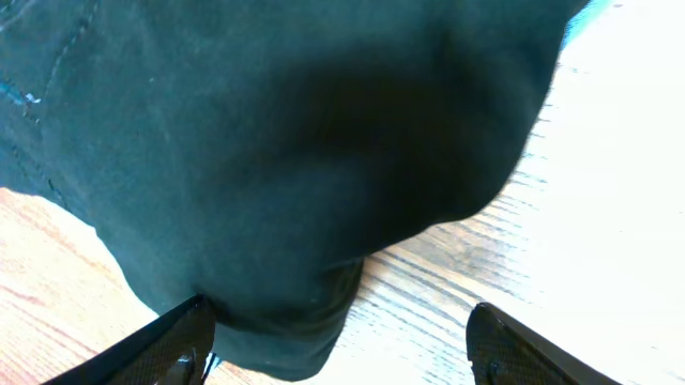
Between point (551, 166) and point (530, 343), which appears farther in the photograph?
point (551, 166)

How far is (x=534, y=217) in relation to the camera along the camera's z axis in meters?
0.150

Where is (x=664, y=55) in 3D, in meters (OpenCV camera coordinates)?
(0.122, -0.053, 0.132)

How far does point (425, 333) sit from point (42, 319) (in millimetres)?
294

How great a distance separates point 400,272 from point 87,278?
0.748ft

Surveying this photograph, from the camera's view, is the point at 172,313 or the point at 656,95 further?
the point at 656,95

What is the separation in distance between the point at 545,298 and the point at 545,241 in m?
0.025

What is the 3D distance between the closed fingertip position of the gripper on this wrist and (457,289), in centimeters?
8.7

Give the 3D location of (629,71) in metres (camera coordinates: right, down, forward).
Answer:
(0.113, -0.048, 0.136)

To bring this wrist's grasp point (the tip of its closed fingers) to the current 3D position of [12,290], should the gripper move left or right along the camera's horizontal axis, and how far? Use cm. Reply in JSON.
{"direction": "left", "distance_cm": 26.8}

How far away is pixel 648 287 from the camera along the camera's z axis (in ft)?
0.449

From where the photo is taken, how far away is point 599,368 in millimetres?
144

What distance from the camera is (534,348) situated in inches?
2.64

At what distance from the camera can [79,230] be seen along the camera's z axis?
248 millimetres

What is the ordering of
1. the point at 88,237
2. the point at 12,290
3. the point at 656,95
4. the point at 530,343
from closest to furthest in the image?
1. the point at 530,343
2. the point at 656,95
3. the point at 88,237
4. the point at 12,290

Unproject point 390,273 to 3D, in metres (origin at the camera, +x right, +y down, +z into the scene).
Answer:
(0.023, 0.040, 0.173)

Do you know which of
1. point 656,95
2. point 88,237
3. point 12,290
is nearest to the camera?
point 656,95

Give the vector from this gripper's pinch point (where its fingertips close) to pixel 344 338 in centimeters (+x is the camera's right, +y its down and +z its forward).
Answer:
(0.1, 4.3, 8.8)

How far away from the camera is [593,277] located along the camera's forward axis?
14.3cm

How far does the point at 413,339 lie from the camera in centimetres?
17.1

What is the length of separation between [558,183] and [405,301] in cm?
8.7

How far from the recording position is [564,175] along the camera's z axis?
14.5 cm

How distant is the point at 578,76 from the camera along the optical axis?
14.2 cm

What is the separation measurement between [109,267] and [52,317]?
77mm

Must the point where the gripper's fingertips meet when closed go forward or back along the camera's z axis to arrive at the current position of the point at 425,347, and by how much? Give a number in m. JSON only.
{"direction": "forward", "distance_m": 0.073}

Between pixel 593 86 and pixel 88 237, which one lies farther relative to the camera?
pixel 88 237

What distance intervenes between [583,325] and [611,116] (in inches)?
3.45
